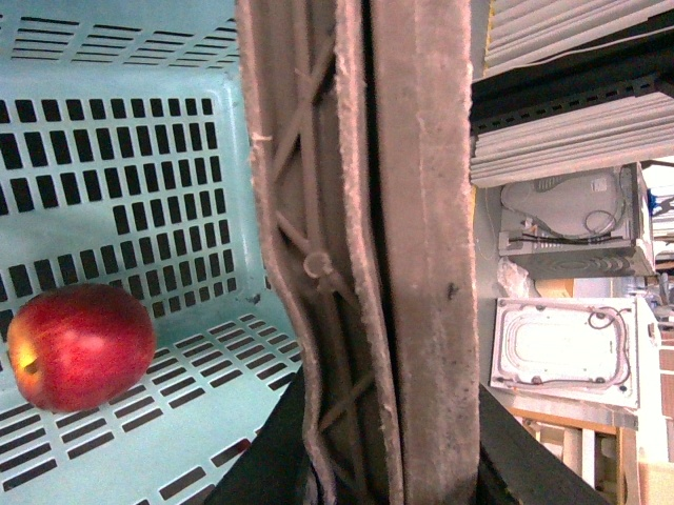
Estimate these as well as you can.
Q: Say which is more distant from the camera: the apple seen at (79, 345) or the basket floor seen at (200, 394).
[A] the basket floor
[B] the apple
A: [A]
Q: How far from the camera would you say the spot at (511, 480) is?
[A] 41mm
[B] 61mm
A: [B]
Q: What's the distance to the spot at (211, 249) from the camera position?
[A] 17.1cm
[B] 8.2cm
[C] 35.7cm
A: [C]
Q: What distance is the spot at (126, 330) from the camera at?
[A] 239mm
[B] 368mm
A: [A]
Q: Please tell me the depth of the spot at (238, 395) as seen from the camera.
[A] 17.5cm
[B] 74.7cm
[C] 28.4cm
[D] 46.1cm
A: [C]
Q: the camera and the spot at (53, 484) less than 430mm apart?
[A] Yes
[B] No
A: [A]
